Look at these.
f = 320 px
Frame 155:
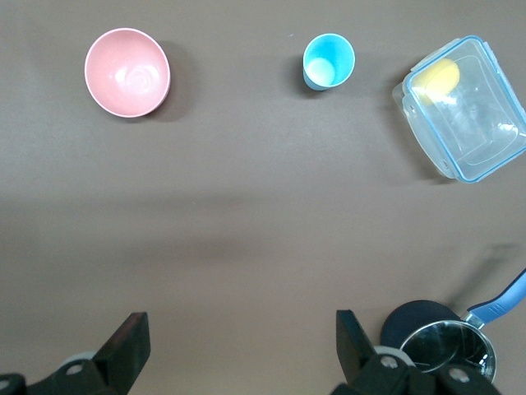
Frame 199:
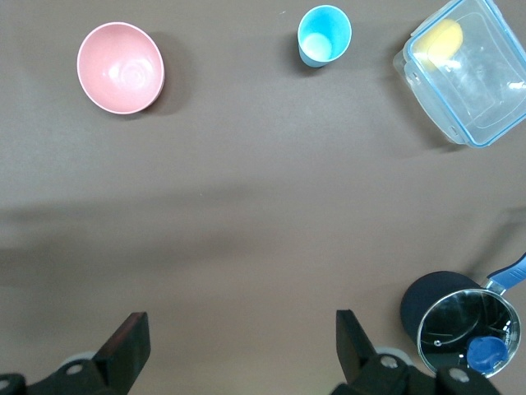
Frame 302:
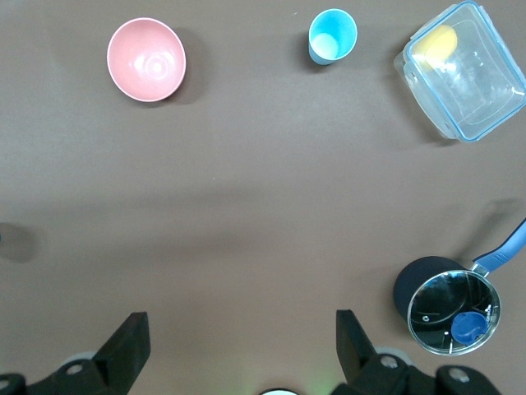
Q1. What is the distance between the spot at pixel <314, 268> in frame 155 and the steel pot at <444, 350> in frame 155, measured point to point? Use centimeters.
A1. 28.6

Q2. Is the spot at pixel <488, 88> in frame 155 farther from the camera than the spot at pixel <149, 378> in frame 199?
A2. No

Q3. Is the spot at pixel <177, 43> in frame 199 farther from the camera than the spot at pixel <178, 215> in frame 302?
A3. No

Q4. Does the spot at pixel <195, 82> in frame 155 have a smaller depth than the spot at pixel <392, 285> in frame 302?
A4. Yes

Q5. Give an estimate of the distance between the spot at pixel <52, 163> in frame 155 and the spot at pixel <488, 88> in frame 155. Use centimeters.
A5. 74.4

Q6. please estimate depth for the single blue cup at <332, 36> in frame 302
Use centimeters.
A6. 56.3

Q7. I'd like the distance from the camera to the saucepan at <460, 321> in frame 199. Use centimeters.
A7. 58.0

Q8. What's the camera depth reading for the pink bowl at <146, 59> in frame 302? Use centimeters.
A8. 57.0

